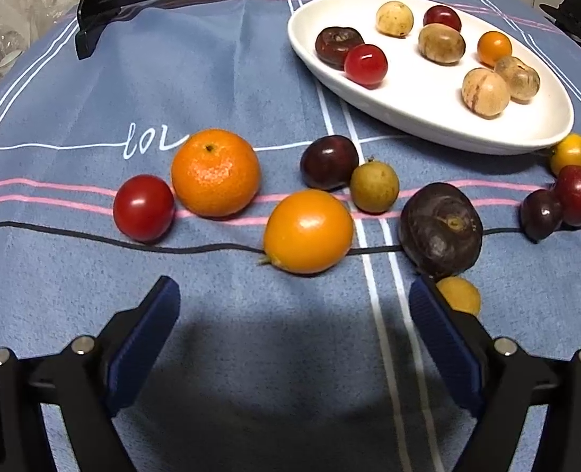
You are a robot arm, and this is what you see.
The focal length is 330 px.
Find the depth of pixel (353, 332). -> Approximately 5.3 in.
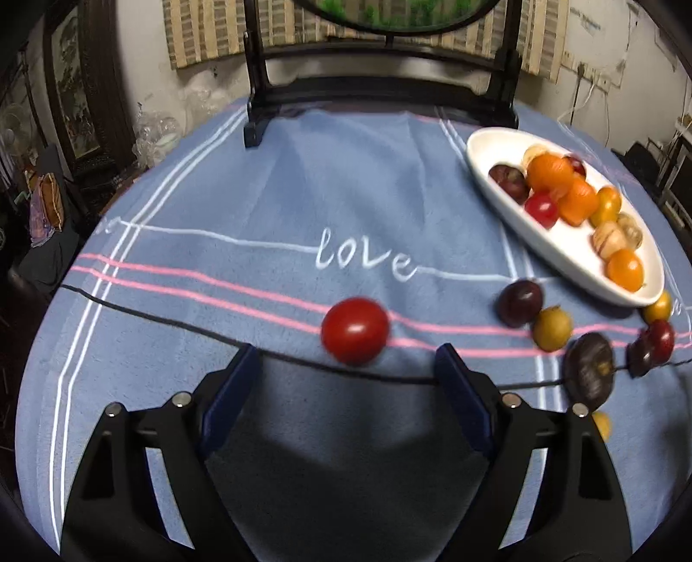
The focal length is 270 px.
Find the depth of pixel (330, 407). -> Approximately 4.4 in.
